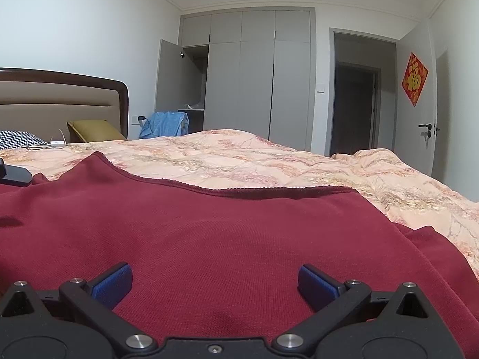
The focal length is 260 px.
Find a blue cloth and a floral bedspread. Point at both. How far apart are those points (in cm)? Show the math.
Blue cloth: at (161, 124), depth ≈ 270.8 cm
Floral bedspread: at (388, 192), depth ≈ 44.9 cm
Gap in the image plane ≈ 128.5 cm
Depth gap = 270.8 - 44.9 = 225.9 cm
Total distance = √(gap in the image plane² + depth gap²) = √(128.5² + 225.9²) = 259.9 cm
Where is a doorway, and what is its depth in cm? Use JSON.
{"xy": [356, 84], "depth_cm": 350.5}
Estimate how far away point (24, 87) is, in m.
1.227
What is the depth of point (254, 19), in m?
2.522
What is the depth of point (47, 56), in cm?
147.9
